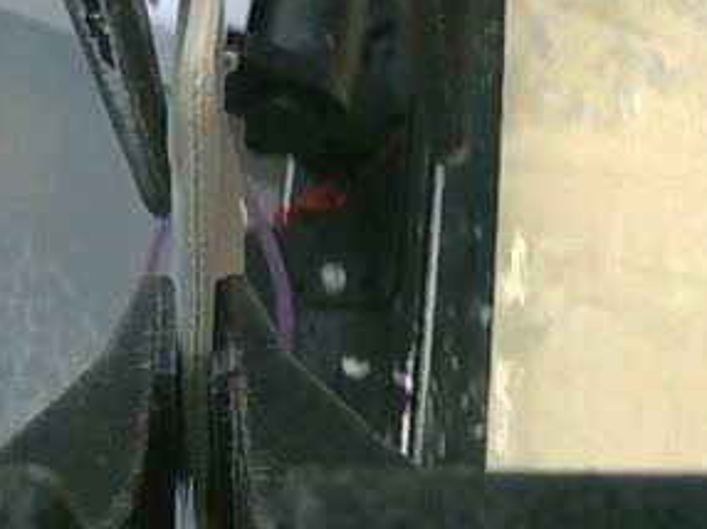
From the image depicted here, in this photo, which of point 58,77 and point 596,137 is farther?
point 58,77

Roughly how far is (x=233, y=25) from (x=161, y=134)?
297mm

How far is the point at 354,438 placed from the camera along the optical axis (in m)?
0.086

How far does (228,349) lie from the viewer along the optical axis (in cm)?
10.9

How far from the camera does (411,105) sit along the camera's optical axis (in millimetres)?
558

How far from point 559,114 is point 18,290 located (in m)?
0.372

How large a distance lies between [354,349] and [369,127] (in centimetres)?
12.0

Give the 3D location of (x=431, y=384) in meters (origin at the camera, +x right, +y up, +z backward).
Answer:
(0.038, -0.060, -0.513)

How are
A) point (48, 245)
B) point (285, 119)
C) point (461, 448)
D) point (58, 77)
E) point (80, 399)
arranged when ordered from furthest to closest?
1. point (58, 77)
2. point (48, 245)
3. point (461, 448)
4. point (285, 119)
5. point (80, 399)

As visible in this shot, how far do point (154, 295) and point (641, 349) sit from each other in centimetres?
37.8

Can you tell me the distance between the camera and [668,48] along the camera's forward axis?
20.10 inches

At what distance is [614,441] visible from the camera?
1.520 ft

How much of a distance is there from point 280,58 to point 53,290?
28.6cm

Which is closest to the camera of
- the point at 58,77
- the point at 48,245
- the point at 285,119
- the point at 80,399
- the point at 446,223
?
the point at 80,399

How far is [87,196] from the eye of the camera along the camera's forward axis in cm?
64.8

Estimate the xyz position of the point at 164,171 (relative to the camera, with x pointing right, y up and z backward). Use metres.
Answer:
(-0.029, 0.014, -0.148)

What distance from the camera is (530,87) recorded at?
0.539 meters

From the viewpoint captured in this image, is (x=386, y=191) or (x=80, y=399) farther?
(x=386, y=191)

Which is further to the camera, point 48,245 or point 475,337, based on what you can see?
point 48,245

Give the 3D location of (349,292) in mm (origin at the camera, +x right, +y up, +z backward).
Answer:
(-3, -15, -535)

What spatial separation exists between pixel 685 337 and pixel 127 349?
0.396 metres

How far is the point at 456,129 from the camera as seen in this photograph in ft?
0.507

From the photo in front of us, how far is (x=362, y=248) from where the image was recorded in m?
0.539
